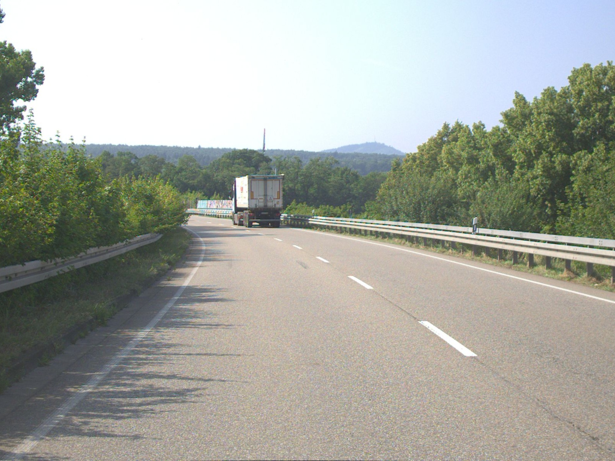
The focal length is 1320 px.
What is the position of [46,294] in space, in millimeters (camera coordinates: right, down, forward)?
(-3565, 868, 17964)

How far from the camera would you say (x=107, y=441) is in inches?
341

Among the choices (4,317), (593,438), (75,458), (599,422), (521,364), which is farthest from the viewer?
(4,317)

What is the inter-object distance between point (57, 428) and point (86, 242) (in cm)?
963

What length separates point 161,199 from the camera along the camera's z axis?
40.7 metres

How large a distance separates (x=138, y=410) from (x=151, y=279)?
600 inches

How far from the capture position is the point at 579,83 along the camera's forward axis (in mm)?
62994

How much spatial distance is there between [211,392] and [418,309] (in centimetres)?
882

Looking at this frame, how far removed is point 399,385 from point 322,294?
1175cm

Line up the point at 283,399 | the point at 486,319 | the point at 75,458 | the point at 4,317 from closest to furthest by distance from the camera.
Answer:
the point at 75,458, the point at 283,399, the point at 4,317, the point at 486,319

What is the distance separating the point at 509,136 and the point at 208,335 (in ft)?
199

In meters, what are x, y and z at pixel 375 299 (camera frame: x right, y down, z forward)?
(1.13, 1.14, 21.84)

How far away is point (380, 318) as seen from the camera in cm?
1829

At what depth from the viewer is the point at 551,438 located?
870 centimetres

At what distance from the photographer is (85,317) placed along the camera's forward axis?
1602 cm

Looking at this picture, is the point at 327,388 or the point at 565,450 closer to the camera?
the point at 565,450

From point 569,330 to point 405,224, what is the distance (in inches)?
1731

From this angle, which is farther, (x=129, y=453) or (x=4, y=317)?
(x=4, y=317)

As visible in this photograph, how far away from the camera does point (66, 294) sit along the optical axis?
19.2 m

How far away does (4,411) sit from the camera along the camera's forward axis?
32.6 feet

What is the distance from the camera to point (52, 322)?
15.0 meters

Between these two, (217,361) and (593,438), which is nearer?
(593,438)

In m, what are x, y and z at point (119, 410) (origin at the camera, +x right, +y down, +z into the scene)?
(-1.43, 1.36, 9.99)
